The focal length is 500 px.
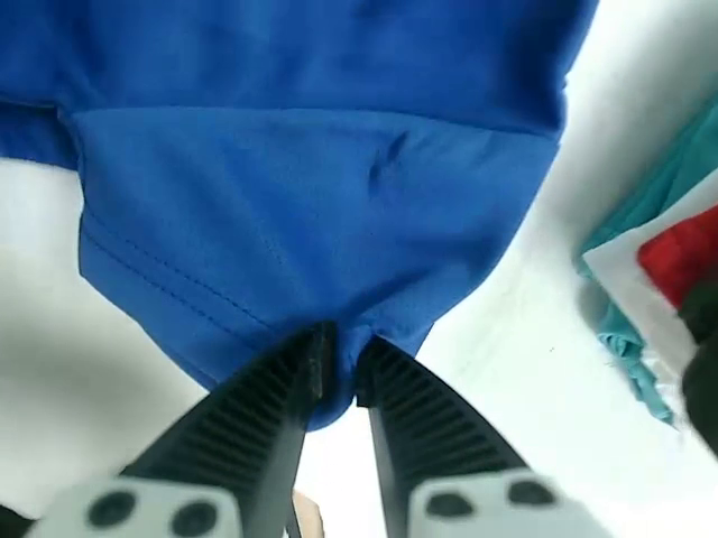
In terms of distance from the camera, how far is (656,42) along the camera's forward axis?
0.17 metres

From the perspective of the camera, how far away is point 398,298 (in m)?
0.17

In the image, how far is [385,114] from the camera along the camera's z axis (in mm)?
163

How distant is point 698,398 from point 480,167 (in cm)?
8.9

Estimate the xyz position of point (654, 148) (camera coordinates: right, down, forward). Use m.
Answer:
(0.101, -0.043, 0.180)

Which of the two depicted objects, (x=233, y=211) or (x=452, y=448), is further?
(x=233, y=211)

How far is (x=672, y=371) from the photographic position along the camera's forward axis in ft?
0.54

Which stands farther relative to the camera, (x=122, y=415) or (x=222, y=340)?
(x=122, y=415)

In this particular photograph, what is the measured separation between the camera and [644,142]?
0.18 metres

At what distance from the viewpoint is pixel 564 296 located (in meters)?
0.20

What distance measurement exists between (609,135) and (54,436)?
0.818ft

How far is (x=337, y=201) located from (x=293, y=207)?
14mm

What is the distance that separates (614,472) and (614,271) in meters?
0.11

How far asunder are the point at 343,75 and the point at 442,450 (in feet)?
0.39

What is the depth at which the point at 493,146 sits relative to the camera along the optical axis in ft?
0.54

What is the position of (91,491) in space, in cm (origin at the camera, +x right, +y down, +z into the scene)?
(-4.0, 3.2, 7.3)

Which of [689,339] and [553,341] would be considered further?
[553,341]

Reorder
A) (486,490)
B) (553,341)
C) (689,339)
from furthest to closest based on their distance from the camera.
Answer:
(553,341) > (689,339) > (486,490)

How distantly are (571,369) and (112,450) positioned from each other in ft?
0.64

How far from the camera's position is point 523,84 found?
16.2cm

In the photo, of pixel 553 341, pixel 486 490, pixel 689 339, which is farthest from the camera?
pixel 553 341

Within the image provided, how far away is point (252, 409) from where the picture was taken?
3.96 inches

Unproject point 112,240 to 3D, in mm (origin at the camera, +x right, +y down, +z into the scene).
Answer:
(-80, -9, 158)
